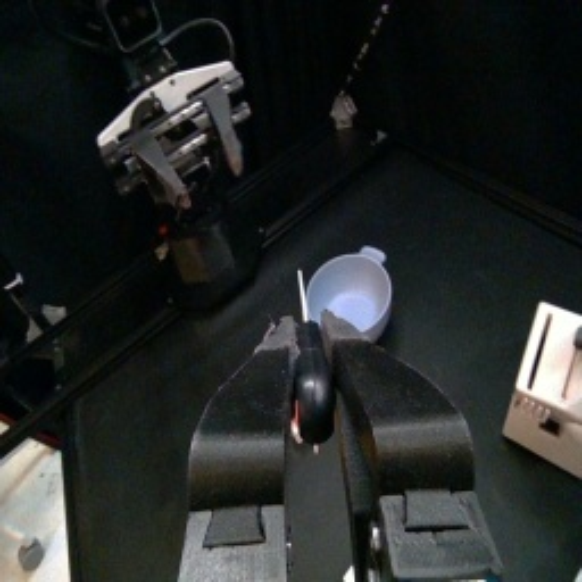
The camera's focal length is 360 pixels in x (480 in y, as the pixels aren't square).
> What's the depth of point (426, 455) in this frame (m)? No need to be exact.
0.07 m.
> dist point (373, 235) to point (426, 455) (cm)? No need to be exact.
59 cm.
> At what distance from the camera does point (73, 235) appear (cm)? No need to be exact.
71 cm.
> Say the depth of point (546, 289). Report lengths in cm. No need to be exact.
48 cm.
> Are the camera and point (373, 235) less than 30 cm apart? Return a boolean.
False
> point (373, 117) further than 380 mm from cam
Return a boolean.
True
